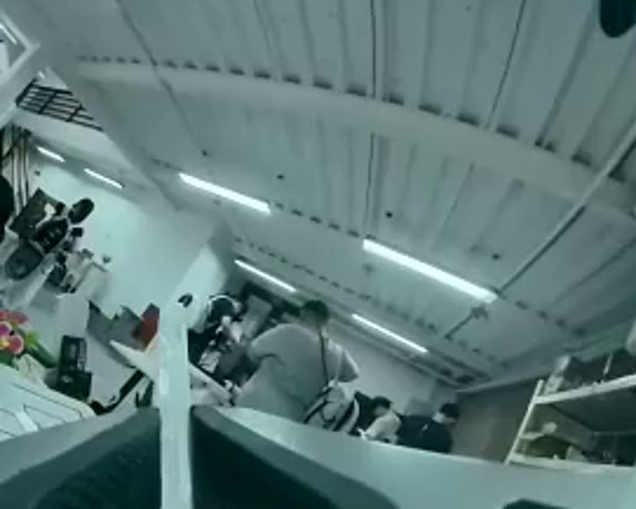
**Question:** Estimate how far from the lens the surface at x=34, y=22 is. Use meters.
**Answer:** 2.39 meters

**Question:** Looking at this photo, is the surface at x=456, y=238 farther from the camera than the surface at x=364, y=12? Write 1 for yes and 0 for no.
**Answer:** 1

**Question:** Estimate the distance that separates the surface at x=273, y=385 and the surface at x=428, y=184. Use meters.
**Answer:** 1.94 meters

**Question:** Estimate the distance from the camera to the surface at x=113, y=111. Use meters.
**Answer:** 3.78 meters

**Question:** Find the depth of the surface at x=428, y=184. Use meters.
**Answer:** 2.92 meters

**Question:** Depth estimate for the surface at x=109, y=62, please. Use meters.
**Answer:** 2.93 meters

**Question:** Find the distance between the surface at x=273, y=385 and the camera. Use meters.
**Answer:** 1.99 meters

**Question:** How far apart are the surface at x=34, y=22 and the surface at x=456, y=238 in real space, point to point, in meters?
**Answer:** 4.67 meters

